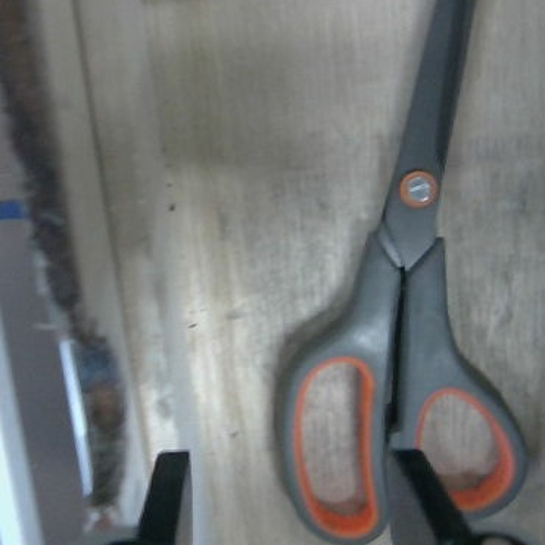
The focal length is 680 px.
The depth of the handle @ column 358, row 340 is 21 centimetres.
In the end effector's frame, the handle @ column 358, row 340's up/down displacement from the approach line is 2 centimetres up.
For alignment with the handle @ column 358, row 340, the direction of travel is right.
